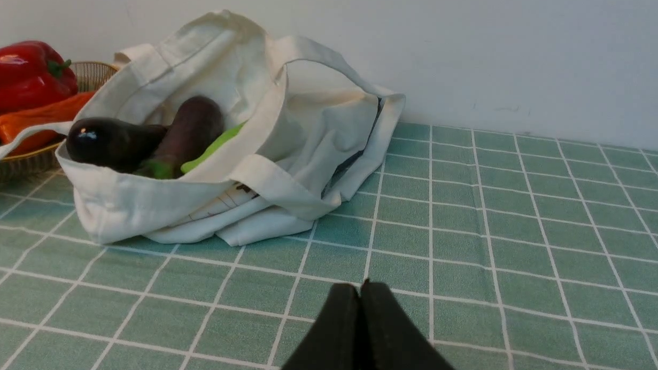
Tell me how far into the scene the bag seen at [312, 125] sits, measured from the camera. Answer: Maybe 44.2 cm.
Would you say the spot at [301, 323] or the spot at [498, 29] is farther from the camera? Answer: The spot at [498, 29].
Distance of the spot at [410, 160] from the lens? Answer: Its depth is about 49.8 cm.
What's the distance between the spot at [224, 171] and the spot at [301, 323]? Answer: ~12.3 cm
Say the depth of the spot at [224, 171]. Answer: 35.7 cm from the camera.
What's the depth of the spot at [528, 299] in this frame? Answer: Somewhere near 35.4 cm.
